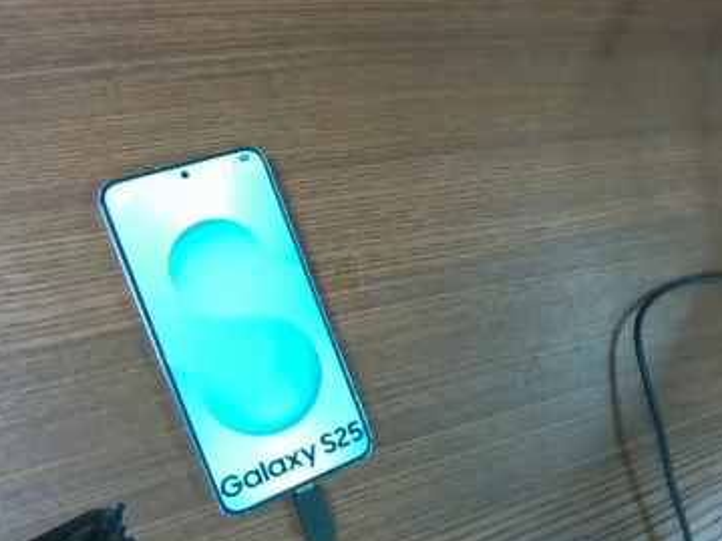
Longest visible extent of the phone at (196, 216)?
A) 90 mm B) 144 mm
B) 144 mm

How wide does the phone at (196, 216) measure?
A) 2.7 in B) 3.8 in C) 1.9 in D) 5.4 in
A) 2.7 in

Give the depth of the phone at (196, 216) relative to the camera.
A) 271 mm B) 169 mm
A) 271 mm

